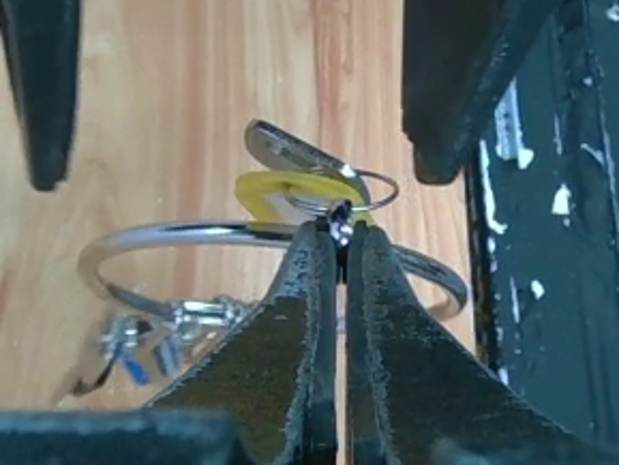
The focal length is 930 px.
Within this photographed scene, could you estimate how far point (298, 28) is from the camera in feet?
1.425

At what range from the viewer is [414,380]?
0.290 ft

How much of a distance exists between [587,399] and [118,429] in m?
0.400

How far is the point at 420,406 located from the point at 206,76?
0.357m

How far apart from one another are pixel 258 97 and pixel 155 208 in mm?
70

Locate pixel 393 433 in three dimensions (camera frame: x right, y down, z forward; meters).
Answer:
(0.007, 0.015, 0.074)

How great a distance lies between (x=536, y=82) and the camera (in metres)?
0.443

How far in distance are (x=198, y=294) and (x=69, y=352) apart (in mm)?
56

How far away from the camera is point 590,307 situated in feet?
1.374

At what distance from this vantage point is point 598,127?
0.440 m

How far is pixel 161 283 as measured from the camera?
398mm

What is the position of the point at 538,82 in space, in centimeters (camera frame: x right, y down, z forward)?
(11.2, -7.4, 44.4)

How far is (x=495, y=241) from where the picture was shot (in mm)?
423

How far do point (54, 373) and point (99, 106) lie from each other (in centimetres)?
11.6

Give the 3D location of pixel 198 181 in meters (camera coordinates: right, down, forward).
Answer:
(-0.048, -0.023, 0.411)

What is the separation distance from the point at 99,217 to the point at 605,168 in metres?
0.234

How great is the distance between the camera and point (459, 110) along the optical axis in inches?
6.54

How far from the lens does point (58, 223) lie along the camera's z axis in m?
0.398
